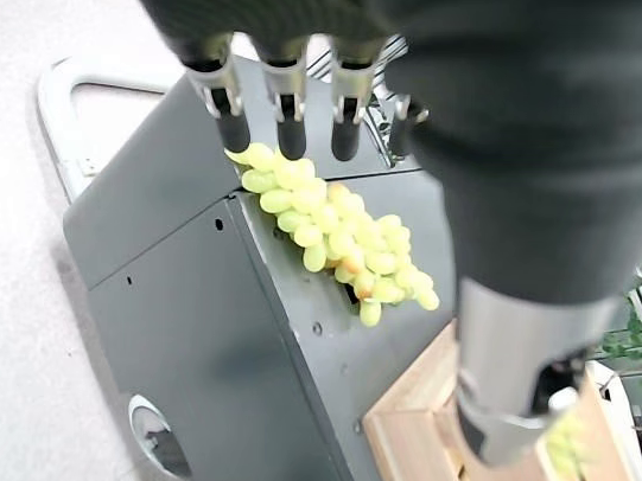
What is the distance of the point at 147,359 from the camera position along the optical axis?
460 millimetres

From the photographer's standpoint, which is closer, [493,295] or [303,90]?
[493,295]

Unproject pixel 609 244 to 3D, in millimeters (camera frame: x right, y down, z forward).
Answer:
(43, 1, 53)

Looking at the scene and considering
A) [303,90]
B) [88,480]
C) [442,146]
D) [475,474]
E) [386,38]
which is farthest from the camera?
[88,480]

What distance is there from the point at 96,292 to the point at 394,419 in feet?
1.42

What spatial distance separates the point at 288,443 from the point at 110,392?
0.37 m

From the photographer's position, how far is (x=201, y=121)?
0.34 meters

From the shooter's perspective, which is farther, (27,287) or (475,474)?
(27,287)

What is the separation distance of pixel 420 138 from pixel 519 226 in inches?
0.93

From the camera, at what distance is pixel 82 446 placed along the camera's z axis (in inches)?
20.20

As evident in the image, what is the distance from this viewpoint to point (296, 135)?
0.543 feet

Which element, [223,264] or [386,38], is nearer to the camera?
[386,38]

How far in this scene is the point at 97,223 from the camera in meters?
0.48

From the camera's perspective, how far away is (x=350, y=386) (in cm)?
32.9

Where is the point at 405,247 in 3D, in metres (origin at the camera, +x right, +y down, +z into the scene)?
(0.090, 0.007, 0.392)

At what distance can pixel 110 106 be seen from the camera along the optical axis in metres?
0.77

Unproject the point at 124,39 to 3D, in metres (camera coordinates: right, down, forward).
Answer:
(-0.415, -0.421, 0.840)

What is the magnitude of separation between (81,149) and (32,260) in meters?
0.20

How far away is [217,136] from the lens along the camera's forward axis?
335 millimetres

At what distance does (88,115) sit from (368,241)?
2.141 ft

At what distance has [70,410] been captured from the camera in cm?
52.1

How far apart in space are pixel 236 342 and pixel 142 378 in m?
0.21

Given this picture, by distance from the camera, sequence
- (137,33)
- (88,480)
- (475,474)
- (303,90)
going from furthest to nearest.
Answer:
1. (137,33)
2. (88,480)
3. (475,474)
4. (303,90)
